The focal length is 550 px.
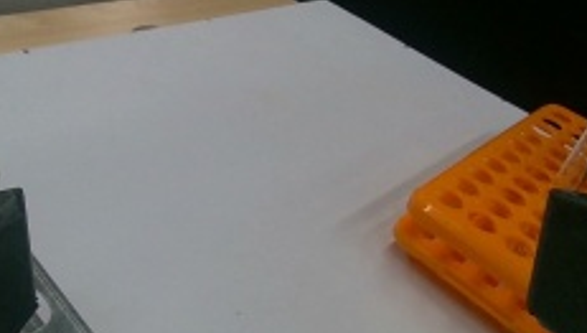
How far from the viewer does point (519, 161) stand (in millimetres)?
397

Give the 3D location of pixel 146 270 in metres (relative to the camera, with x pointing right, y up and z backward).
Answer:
(-0.078, -0.055, -0.282)

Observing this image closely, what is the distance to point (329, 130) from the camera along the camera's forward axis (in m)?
0.45

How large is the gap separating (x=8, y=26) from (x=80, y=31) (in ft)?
0.21

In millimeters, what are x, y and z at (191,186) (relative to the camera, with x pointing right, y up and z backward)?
(-66, -13, -348)

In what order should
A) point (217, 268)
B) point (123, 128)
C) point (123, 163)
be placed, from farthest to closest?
1. point (123, 128)
2. point (123, 163)
3. point (217, 268)

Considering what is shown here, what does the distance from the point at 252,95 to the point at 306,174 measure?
103mm

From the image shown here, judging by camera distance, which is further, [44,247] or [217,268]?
[217,268]

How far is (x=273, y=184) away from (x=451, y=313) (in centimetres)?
13.7

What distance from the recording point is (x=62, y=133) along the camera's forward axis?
1.156ft

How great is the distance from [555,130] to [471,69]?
0.82 metres

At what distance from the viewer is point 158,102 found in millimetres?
415

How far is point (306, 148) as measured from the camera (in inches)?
16.70

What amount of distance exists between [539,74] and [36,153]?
103.7 cm

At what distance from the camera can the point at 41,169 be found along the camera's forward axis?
31.9 centimetres

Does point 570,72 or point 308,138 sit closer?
point 308,138

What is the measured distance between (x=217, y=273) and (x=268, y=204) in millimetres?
73

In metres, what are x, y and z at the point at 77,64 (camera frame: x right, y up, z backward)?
(-0.172, 0.081, -0.426)

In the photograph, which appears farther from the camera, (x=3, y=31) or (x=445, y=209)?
(x=3, y=31)

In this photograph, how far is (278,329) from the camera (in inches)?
10.97

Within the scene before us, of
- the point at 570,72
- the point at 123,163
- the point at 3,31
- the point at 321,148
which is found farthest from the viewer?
the point at 570,72

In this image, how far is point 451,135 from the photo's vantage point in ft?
1.66

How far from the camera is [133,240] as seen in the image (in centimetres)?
29.7
